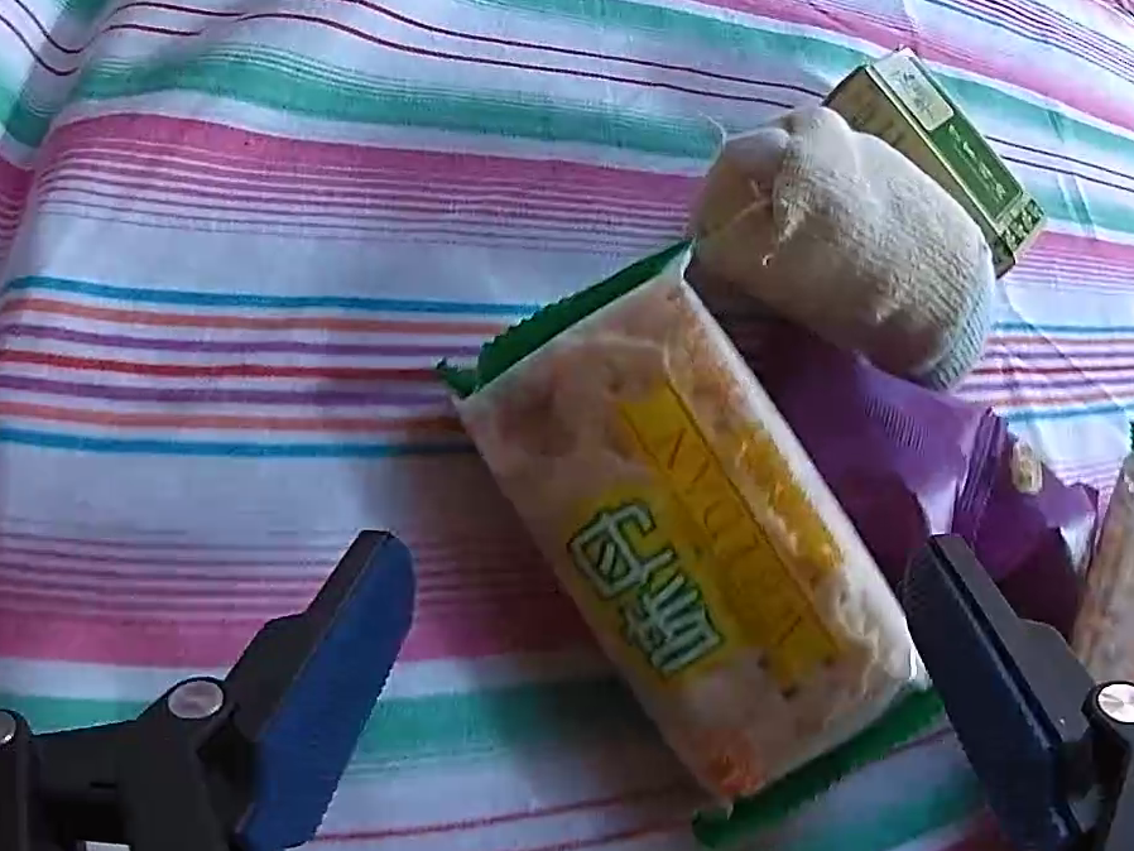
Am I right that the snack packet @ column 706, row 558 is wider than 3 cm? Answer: yes
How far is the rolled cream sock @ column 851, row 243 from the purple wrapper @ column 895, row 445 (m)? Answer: 0.043 m
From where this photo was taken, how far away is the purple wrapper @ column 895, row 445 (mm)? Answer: 152 mm
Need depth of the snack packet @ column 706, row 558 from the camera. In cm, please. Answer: 13.1 cm
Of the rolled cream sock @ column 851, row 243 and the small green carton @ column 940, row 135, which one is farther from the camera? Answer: the small green carton
